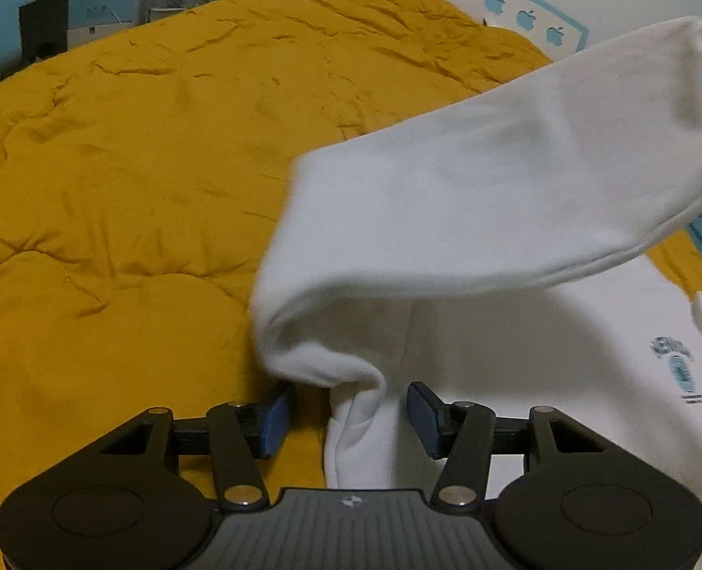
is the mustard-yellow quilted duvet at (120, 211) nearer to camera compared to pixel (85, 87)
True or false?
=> true
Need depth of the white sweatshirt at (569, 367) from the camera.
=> 20.0cm
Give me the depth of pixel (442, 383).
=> 16.9cm
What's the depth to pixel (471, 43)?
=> 98.5cm
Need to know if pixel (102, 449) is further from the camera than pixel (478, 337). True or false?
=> false
